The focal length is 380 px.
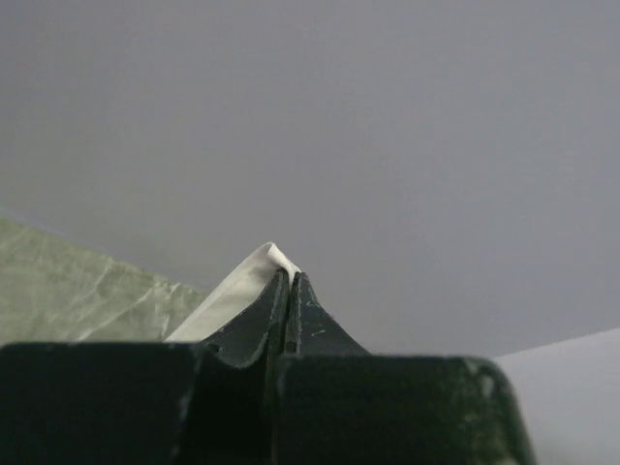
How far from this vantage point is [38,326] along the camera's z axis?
456 millimetres

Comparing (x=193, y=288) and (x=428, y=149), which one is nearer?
(x=428, y=149)

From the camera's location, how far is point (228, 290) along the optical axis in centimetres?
18.4

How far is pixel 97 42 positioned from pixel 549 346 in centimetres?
91.3

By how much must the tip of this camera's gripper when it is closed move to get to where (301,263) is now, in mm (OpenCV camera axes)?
(-4, 26, 418)

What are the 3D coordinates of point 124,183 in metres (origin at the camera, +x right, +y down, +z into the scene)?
(-0.216, -0.060, 0.442)

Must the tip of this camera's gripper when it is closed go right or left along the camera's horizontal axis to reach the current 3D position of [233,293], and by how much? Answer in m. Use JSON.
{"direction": "left", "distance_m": 0.030}

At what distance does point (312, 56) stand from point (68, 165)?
0.986ft

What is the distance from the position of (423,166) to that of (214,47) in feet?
0.780

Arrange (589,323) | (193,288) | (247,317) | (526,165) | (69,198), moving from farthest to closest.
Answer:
(589,323) → (193,288) → (69,198) → (526,165) → (247,317)

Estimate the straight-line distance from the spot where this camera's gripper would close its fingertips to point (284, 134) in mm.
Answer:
261

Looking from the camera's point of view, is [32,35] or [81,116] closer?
[32,35]

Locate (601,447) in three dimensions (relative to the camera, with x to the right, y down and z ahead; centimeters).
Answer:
(51.1, 37.0, 65.7)

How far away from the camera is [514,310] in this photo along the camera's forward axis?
669 mm

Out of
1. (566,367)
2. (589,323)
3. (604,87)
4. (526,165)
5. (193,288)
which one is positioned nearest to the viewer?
(604,87)

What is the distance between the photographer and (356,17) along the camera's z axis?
11.31 inches

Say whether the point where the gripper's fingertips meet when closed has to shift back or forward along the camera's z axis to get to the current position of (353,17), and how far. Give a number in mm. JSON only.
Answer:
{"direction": "forward", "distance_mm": 138}

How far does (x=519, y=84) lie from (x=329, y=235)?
27.5cm

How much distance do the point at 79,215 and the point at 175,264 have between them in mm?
147

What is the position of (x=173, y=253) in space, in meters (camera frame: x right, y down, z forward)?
(-0.196, 0.027, 0.550)

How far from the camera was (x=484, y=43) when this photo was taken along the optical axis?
0.297 metres

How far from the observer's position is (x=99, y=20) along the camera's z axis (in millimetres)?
298

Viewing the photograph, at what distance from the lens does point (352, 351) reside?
0.076m

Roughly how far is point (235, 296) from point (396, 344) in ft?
2.269

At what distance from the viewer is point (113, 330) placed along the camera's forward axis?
51.2cm

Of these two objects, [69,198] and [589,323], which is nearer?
[69,198]

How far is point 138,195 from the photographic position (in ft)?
1.497
